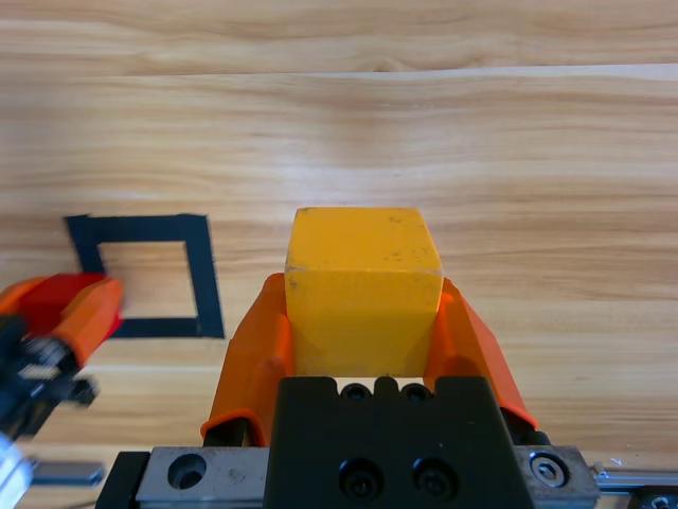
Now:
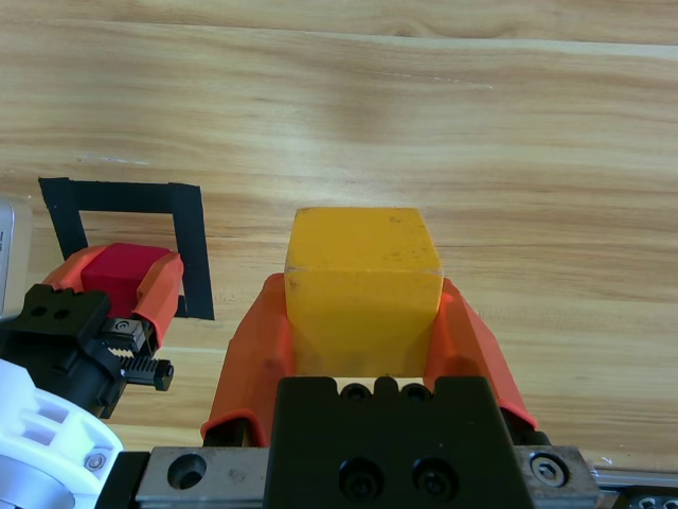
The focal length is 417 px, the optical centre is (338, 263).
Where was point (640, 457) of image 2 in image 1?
[649, 456]
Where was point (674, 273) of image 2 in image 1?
[656, 270]
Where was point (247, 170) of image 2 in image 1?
[249, 198]
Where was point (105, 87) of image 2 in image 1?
[121, 132]
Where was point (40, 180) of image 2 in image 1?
[66, 218]
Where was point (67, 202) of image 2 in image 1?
[88, 236]
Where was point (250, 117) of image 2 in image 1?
[250, 150]
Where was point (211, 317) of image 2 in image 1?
[222, 336]
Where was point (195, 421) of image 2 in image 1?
hidden
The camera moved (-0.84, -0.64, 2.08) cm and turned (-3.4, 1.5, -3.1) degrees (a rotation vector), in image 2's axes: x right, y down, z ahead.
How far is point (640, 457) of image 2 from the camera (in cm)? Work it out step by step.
Same point in image 1: (649, 456)
Lens distortion: small
Without the rotation = (649, 456) rotated by (3.4, -1.5, 3.1) degrees = (615, 439)
Disparity in x = 615 - 640 = -25 px
Pixels from centre = 615 - 338 = 277 px
Depth = (focal length * move right - pixels from centre * move ahead) / disparity = (417 * (-0.84) - 277 * 2.08) / (-25) = (-350.28 - 576.16) / (-25) = -926.44 / (-25) = 37.1 cm
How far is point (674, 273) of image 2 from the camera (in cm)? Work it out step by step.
Same point in image 1: (656, 270)
Lens distortion: small
Without the rotation = (656, 270) rotated by (3.4, -1.5, 3.1) degrees = (639, 262)
Disparity in x = 639 - 674 = -35 px
Pixels from centre = 639 - 338 = 301 px
Depth = (focal length * move right - pixels from centre * move ahead) / disparity = (417 * (-0.84) - 301 * 2.08) / (-35) = (-350.28 - 626.08) / (-35) = -976.36 / (-35) = 27.9 cm
